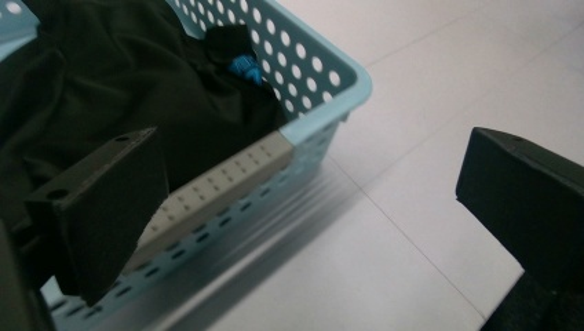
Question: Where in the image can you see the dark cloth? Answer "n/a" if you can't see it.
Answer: (x=117, y=88)

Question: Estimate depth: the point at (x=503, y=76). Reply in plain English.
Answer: Around 30.6 centimeters.

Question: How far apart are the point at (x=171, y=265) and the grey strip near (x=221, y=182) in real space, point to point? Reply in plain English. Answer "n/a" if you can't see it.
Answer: Somewhere around 8.1 centimeters.

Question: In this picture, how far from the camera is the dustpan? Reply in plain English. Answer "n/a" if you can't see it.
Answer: n/a

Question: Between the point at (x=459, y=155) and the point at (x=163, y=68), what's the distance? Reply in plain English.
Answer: Just about 23.2 centimeters.

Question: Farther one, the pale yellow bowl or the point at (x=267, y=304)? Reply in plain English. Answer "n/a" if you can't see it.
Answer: n/a

